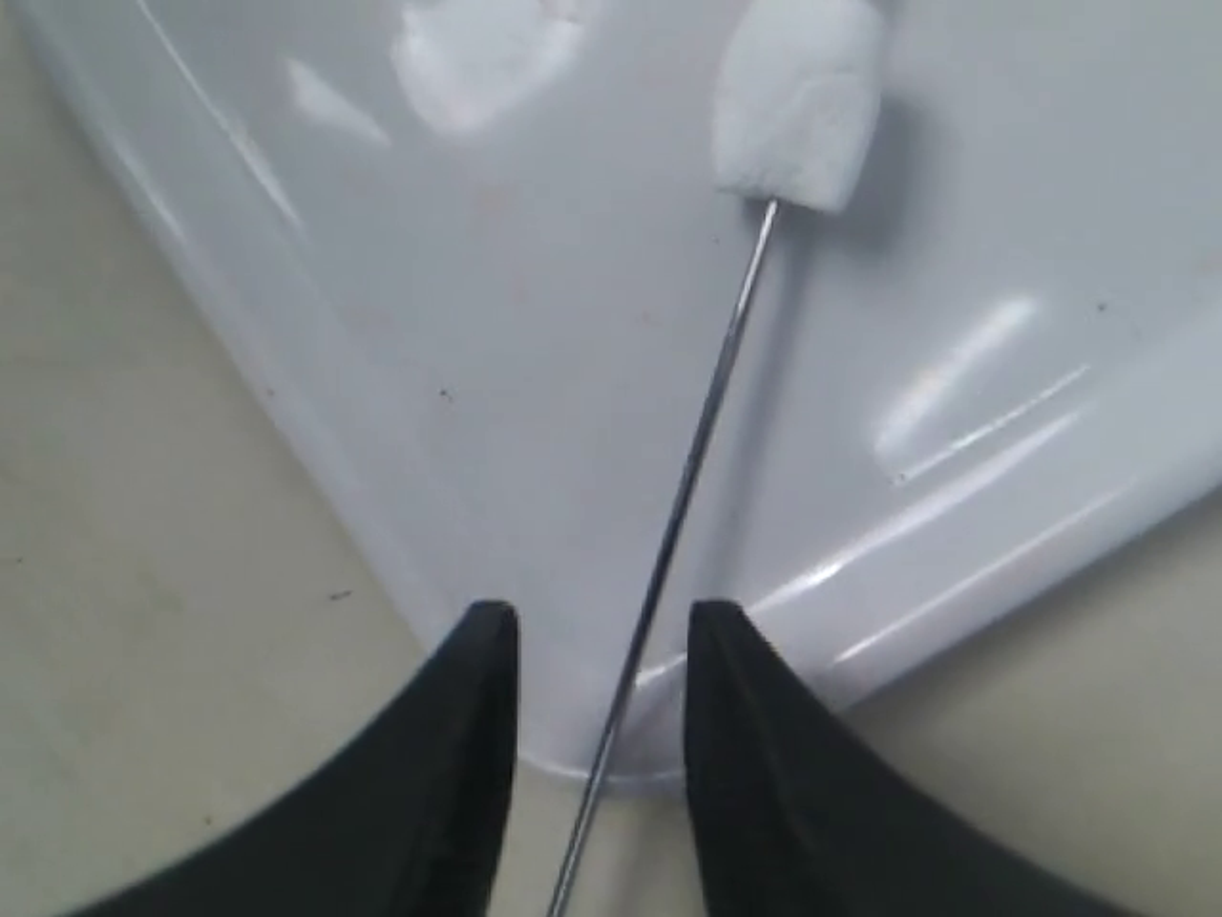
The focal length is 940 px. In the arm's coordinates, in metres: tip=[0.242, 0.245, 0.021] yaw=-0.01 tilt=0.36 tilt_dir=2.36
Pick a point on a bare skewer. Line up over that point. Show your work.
Bare skewer: pixel (697, 440)
Spot straight below the gripper: (651, 600)
Gap right in the picture ≈ 0.006 m
Gap up in the picture ≈ 0.026 m
Picture right, in the arm's axes = (cos(yaw), sin(yaw)) = (cos(-0.01), sin(-0.01)) = (1.000, -0.010)
Picture up, in the arm's axes = (-sin(yaw), cos(yaw)) = (0.010, 1.000)
Move = gap right * picture right + gap up * picture up = 0.006 * (1.000, -0.010) + 0.026 * (0.010, 1.000) = (0.006, 0.026) m
Target = tip + move = (0.242, 0.245) + (0.006, 0.026) = (0.248, 0.271) m
Length of the move = sqrt(0.006^2 + 0.026^2) = 0.027 m
Lined up to begin with (within 0.02 m)? 0.027 >= 0.02, so no
